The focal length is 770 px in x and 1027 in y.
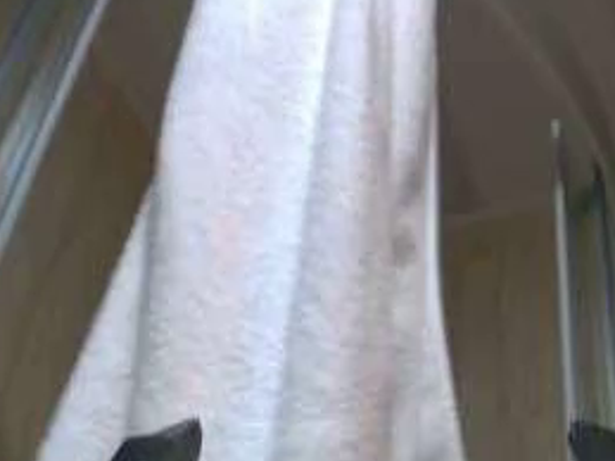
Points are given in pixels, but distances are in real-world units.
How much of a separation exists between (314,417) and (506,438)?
0.993m

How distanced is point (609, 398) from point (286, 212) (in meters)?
0.449

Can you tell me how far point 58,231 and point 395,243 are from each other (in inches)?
36.47

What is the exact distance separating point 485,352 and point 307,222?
0.978m

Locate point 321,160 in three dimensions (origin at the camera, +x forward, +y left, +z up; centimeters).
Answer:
(47.5, -0.9, 3.3)

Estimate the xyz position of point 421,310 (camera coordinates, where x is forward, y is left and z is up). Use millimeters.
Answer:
(546, -80, -42)

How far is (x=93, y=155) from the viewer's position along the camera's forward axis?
1439 millimetres

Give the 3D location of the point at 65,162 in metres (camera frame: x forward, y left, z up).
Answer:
(1.386, 0.430, 0.091)

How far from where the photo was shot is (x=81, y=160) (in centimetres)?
141.0

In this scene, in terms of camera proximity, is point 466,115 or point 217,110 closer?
point 217,110

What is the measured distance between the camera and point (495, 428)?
1.297 meters

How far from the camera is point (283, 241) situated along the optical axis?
1.568 feet

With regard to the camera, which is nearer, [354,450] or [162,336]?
[354,450]

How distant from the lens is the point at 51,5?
77.8cm

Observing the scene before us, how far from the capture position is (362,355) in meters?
0.391

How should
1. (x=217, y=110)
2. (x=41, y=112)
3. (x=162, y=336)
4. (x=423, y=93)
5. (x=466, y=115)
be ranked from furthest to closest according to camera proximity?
(x=466, y=115) → (x=41, y=112) → (x=423, y=93) → (x=217, y=110) → (x=162, y=336)

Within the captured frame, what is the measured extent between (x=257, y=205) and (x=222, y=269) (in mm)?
47

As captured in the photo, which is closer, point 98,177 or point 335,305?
point 335,305

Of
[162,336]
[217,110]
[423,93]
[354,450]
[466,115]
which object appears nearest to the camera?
[354,450]

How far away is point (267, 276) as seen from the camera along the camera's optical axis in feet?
1.519

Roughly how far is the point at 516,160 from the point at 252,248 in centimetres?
104.5

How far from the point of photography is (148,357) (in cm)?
42.6

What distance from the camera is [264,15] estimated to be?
1.911ft
